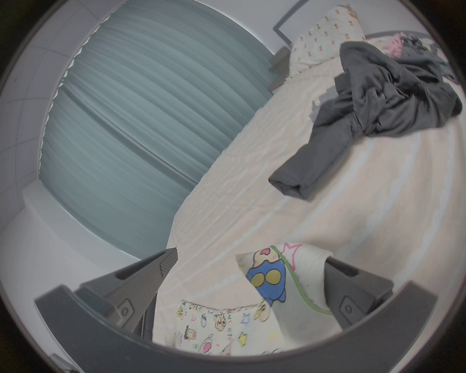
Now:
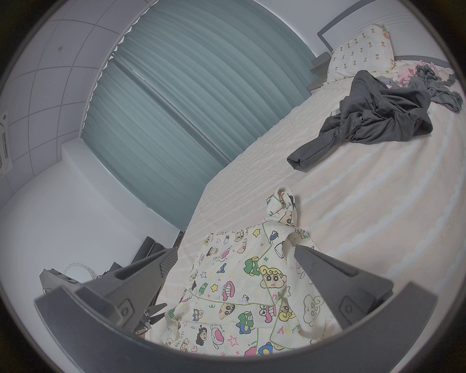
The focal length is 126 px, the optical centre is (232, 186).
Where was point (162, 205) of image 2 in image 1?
[132, 244]
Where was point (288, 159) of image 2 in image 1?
[272, 179]
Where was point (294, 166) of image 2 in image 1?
[284, 191]
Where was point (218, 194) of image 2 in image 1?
[184, 232]
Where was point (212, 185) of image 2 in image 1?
[179, 217]
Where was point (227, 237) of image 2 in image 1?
[202, 316]
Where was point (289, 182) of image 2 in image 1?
[283, 222]
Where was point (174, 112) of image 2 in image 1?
[125, 136]
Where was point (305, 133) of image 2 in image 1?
[283, 135]
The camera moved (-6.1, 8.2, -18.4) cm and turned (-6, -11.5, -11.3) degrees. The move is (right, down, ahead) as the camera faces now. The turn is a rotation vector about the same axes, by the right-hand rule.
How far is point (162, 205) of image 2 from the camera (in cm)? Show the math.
Same point in image 1: (132, 244)
Lens distortion: too large to triangulate
Estimated depth: about 198.3 cm
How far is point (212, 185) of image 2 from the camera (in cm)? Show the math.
Same point in image 1: (179, 217)
Lens distortion: small
Without the rotation = (179, 217) rotated by (6, 11.5, 11.3) degrees = (204, 194)
Shift in y = 194 - 185 = 9 px, too small to triangulate
Estimated depth: about 118.2 cm
